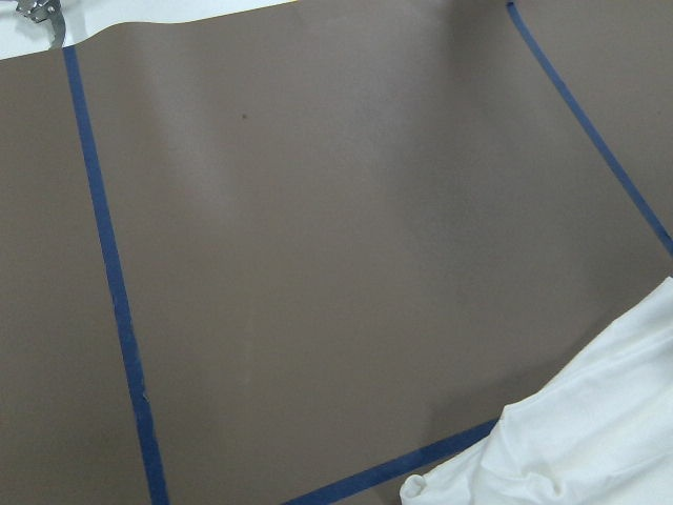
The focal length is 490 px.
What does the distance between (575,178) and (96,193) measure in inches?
14.59

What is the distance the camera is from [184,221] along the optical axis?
0.355 meters

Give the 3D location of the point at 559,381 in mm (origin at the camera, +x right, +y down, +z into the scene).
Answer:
(146, 82, 319)

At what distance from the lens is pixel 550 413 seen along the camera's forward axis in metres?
0.311

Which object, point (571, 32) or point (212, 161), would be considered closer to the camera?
point (212, 161)

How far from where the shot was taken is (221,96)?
1.322ft

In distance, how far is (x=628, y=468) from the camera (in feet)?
0.988

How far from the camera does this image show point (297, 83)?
414mm

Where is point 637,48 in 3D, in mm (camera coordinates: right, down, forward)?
(284, -195, 460)

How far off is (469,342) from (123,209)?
0.262 m

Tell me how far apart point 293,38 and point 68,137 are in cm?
20.5

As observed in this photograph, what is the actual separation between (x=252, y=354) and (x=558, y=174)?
0.910 feet

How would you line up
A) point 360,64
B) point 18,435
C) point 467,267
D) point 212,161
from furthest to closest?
point 360,64 > point 212,161 > point 467,267 > point 18,435

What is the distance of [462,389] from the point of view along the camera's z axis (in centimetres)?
31.8

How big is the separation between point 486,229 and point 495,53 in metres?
0.184

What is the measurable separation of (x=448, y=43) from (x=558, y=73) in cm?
10.3

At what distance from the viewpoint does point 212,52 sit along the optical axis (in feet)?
1.384

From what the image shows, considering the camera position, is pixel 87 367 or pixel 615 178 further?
pixel 615 178

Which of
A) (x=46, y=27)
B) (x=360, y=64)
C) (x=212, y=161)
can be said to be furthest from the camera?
(x=46, y=27)

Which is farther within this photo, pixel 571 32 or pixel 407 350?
pixel 571 32

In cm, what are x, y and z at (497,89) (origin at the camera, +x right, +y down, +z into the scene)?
(14.0, -14.4, 42.6)

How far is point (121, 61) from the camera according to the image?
40.9 cm

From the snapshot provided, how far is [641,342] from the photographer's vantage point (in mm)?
334
